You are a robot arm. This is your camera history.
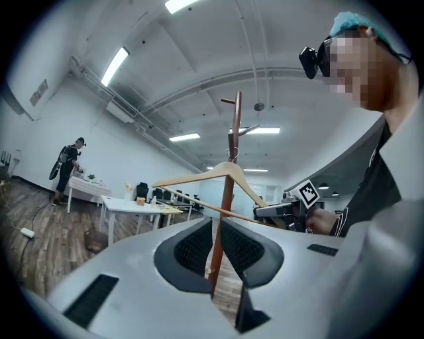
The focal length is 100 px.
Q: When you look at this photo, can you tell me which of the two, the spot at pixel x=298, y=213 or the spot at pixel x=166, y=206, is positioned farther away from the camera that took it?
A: spot at pixel x=166, y=206
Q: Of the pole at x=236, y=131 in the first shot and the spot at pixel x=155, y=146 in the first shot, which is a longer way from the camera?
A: spot at pixel x=155, y=146 in the first shot
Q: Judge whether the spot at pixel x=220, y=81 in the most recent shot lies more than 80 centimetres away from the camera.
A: yes
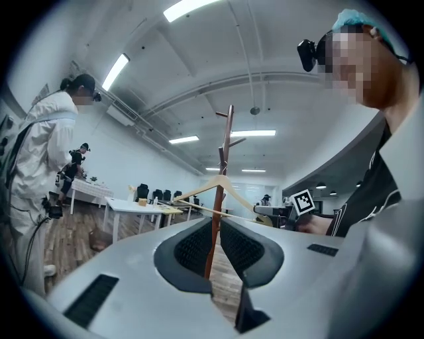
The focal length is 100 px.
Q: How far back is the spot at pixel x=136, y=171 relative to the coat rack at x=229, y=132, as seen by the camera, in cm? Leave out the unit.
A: 276
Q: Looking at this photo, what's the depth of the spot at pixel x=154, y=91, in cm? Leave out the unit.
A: 203
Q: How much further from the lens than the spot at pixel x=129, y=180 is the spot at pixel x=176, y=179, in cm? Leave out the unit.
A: 229
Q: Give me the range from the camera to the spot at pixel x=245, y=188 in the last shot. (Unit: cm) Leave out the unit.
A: 524
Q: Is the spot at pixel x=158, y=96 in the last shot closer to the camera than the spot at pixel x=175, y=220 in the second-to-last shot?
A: yes
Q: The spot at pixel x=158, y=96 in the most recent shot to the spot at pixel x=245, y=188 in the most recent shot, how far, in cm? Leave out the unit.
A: 538
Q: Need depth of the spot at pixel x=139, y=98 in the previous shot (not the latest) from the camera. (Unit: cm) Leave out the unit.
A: 222
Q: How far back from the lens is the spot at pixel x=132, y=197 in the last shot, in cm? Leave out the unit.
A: 129
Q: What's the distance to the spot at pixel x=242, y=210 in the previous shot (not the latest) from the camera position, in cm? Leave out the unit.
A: 490
